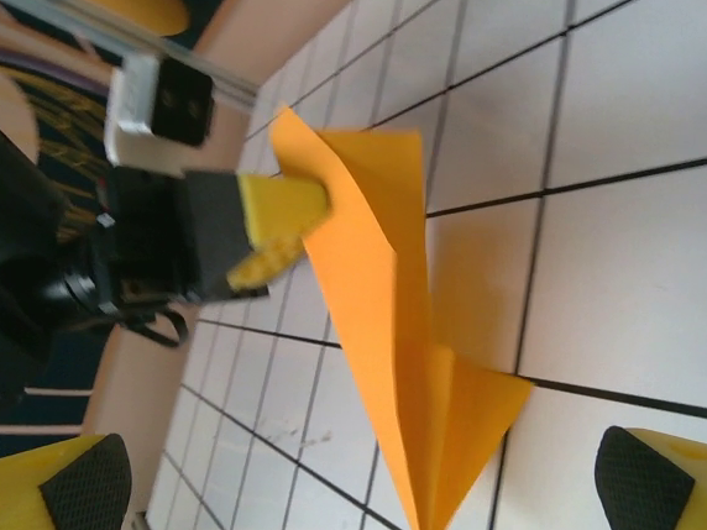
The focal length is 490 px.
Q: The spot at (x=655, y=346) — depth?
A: 195 mm
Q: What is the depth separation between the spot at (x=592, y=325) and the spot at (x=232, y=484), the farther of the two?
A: 268 mm
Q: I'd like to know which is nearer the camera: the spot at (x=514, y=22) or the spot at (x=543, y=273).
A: The spot at (x=543, y=273)
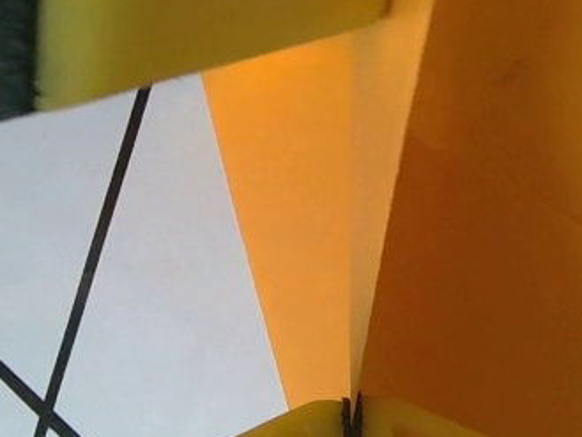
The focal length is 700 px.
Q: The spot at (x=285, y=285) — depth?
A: 126 mm
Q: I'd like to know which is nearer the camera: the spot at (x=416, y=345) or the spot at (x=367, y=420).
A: The spot at (x=367, y=420)
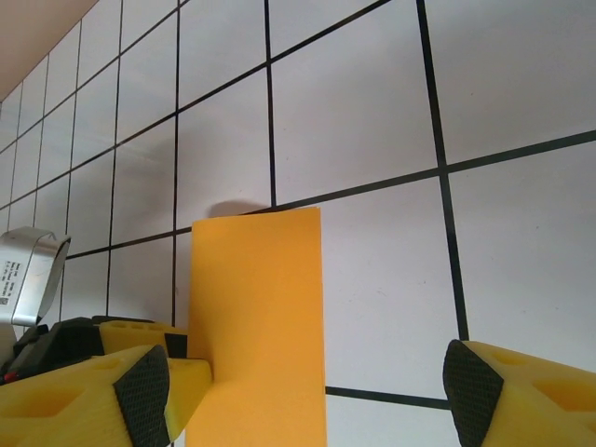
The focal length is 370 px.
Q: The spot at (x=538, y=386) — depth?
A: 68 mm
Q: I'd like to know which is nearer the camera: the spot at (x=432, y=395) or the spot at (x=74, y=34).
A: The spot at (x=432, y=395)
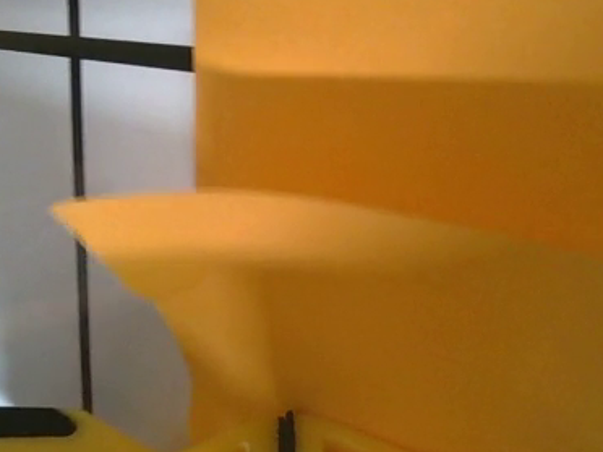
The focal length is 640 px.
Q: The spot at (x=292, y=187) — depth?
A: 93 mm
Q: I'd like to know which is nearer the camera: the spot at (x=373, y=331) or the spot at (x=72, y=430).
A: The spot at (x=373, y=331)
